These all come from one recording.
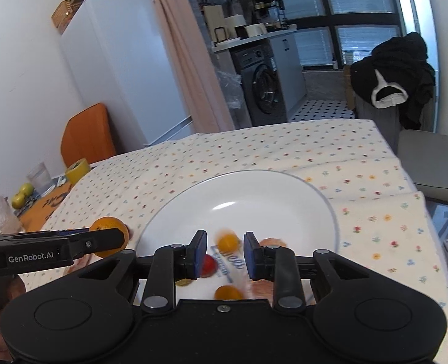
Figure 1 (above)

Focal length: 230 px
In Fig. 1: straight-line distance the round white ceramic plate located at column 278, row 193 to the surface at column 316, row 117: 2127 millimetres
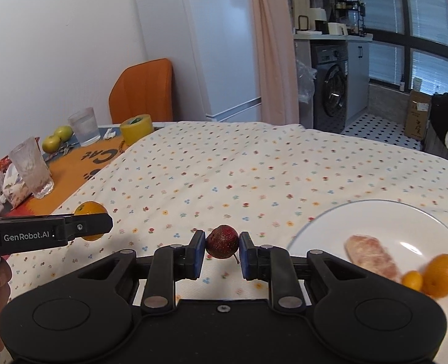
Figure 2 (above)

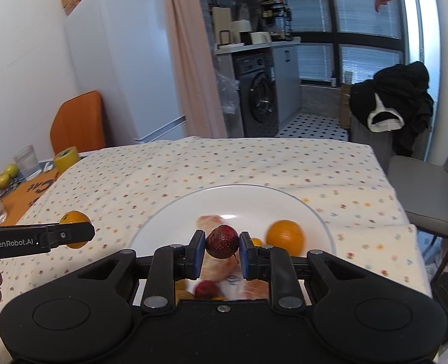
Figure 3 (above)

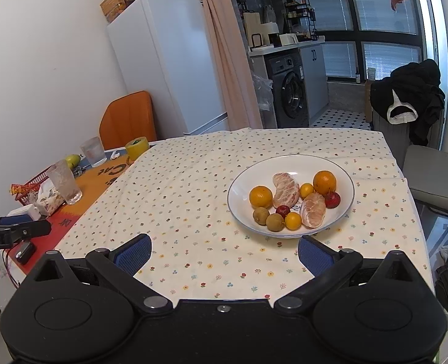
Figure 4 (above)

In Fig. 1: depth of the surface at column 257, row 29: 1627 millimetres
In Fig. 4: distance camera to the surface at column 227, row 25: 1159 millimetres
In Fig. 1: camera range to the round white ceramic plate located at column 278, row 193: 258 millimetres
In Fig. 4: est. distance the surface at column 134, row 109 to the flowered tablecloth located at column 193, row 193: 1034 millimetres
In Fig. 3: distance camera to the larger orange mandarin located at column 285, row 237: 204 millimetres
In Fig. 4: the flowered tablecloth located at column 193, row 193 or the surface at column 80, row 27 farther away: the surface at column 80, row 27
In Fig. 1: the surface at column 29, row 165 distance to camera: 1007 millimetres
